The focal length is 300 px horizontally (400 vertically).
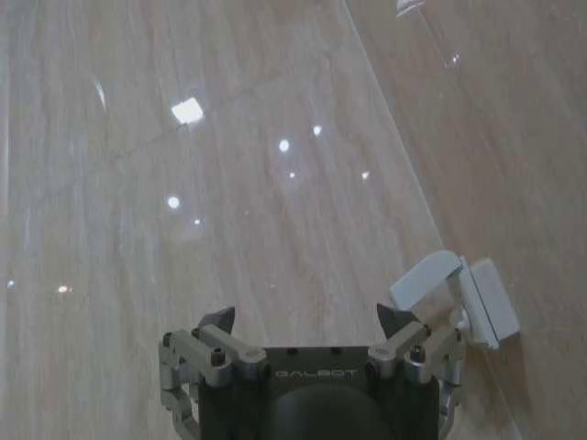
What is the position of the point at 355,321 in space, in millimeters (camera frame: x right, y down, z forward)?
(111, 136, 563)

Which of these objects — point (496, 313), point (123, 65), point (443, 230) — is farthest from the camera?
point (123, 65)

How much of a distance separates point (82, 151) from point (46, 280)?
0.278 meters

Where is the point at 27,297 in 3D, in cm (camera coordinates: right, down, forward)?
(-65.1, 13.0, 71.2)

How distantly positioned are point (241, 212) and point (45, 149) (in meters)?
0.648

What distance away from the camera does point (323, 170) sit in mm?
663

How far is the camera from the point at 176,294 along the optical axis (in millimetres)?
637

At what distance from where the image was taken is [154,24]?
2.983 ft

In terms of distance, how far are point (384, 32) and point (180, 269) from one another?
0.612 metres

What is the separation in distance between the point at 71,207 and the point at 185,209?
0.337 metres

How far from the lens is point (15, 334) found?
68.9 centimetres

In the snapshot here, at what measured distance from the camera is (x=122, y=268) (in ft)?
2.236

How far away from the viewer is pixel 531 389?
1.427ft

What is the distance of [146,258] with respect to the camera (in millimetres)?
678

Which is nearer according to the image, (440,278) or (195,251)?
(440,278)

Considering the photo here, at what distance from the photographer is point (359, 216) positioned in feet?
2.032

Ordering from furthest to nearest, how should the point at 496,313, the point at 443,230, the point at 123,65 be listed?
the point at 123,65 → the point at 443,230 → the point at 496,313

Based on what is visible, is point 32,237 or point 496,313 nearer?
point 496,313

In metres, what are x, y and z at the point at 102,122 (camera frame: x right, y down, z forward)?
(-0.554, -0.221, 0.838)

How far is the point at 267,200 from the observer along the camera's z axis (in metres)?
0.666

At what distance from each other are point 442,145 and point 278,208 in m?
0.338

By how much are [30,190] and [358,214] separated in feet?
2.932
